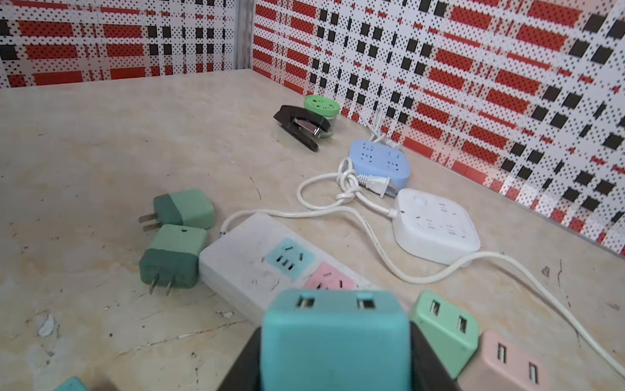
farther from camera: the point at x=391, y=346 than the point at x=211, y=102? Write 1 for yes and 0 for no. 0
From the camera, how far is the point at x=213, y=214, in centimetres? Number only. 30.4
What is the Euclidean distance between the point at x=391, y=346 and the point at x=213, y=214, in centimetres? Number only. 26.0
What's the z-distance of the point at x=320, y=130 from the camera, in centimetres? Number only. 47.9
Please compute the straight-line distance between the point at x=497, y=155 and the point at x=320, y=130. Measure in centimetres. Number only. 35.5
